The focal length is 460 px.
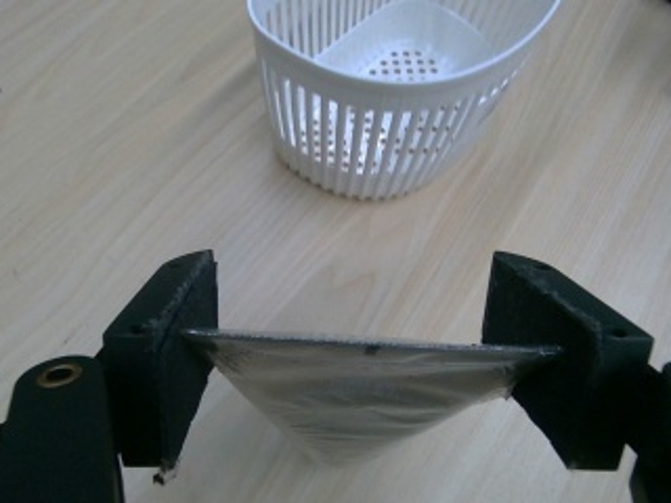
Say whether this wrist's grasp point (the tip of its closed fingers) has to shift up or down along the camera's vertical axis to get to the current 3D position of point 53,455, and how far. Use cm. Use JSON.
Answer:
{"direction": "down", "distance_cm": 1.7}

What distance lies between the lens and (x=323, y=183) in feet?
0.865

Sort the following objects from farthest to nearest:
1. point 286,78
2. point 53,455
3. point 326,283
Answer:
point 326,283 → point 286,78 → point 53,455

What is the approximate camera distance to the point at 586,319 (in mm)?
73

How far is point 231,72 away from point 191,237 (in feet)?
0.425

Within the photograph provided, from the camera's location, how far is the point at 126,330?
6.8 centimetres

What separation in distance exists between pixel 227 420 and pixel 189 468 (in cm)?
2.7

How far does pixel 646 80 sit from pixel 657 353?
0.199m

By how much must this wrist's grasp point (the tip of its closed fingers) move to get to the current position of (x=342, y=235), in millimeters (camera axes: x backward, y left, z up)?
(-149, 1, 16)

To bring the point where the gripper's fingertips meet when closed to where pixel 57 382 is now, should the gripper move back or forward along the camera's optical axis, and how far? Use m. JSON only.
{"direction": "back", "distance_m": 0.049}

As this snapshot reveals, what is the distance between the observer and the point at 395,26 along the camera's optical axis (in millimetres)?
314

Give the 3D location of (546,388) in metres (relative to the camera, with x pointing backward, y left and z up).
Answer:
(-0.081, -0.037, -0.024)

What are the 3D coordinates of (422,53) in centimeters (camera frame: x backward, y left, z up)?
(-32.3, -6.1, 14.0)

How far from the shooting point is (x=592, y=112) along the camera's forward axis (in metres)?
0.313

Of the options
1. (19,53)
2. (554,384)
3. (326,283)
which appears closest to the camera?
(554,384)

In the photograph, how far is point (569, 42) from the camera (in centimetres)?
34.0

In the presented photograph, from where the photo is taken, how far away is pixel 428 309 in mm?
247

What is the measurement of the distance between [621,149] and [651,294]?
0.326 feet

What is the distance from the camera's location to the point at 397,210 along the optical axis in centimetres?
27.1

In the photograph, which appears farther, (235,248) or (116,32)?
(116,32)

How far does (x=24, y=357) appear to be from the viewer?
8.74 inches

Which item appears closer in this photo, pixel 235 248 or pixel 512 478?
pixel 512 478

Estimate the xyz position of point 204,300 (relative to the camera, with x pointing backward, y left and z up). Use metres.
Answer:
(-0.091, 0.027, -0.010)

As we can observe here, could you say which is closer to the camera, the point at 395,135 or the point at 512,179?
the point at 395,135

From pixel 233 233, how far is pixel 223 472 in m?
0.124

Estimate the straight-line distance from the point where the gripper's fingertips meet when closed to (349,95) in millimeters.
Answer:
103

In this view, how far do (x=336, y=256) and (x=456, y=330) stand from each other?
0.246 feet
